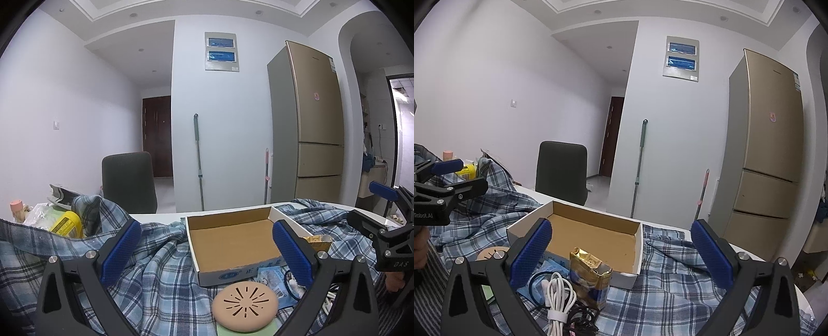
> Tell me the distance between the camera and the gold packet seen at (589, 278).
15.5 centimetres from the camera.
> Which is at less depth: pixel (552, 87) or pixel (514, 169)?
Pixel (514, 169), I think.
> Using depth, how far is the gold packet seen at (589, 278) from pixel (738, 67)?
Around 144.0 centimetres.
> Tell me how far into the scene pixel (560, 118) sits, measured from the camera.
About 249.6 centimetres from the camera.
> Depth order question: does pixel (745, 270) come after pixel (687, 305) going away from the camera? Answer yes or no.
no
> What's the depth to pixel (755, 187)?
It's roughly 73.6 centimetres from the lens.
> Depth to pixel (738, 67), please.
It's roughly 83.3 centimetres from the lens.
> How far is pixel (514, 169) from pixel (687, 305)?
~218.4 centimetres
